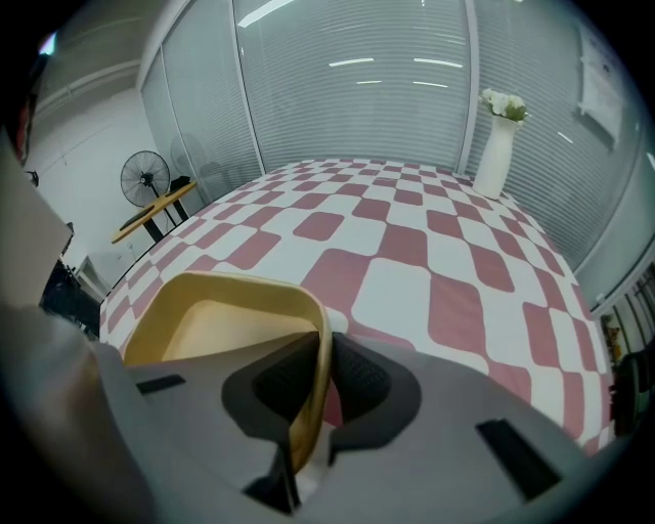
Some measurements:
### How far from the camera would you say point 365,174 is?
45.1 centimeters

### What depth does the camera see point 277,257 at?
20.7 centimeters

### Which is the more distant of point 431,280 and point 276,261?
point 276,261

### What distance is point 279,235 from the camera at?
24.5 centimeters

### How far is it from point 384,215 over to point 277,257?
19.4 centimeters

